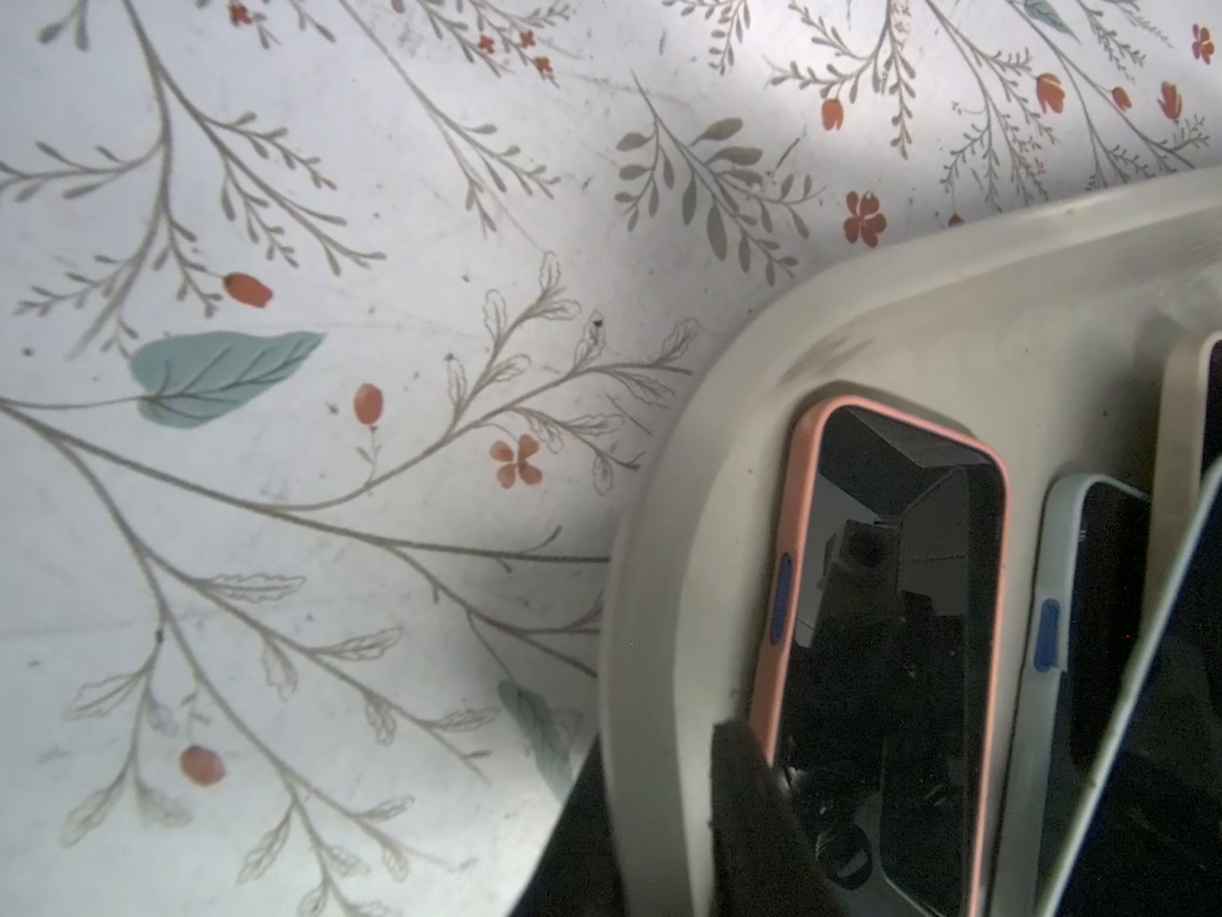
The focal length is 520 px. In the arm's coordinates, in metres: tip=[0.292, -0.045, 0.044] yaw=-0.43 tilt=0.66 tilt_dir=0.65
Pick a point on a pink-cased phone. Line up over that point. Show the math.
Pink-cased phone: pixel (767, 695)
Where the gripper would land: (622, 692)
Error right in the picture ≈ 0.031 m
Error up in the picture ≈ 0.000 m
Picture right, in the arm's axes = (cos(yaw), sin(yaw)) = (cos(-0.43), sin(-0.43)) = (0.909, -0.417)
Picture up, in the arm's axes = (-sin(yaw), cos(yaw)) = (0.417, 0.909)
Move = error right × picture right + error up × picture up = 0.031 × (0.909, -0.417) + 0.000 × (0.417, 0.909) = (0.028, -0.013) m
New position = tip + move = (0.292, -0.045) + (0.028, -0.013) = (0.320, -0.058) m
Length of the move = √(0.028² + (-0.013)²) = 0.031 m
Lined up already (within 0.02 m)? 0.031 ≥ 0.02, so no
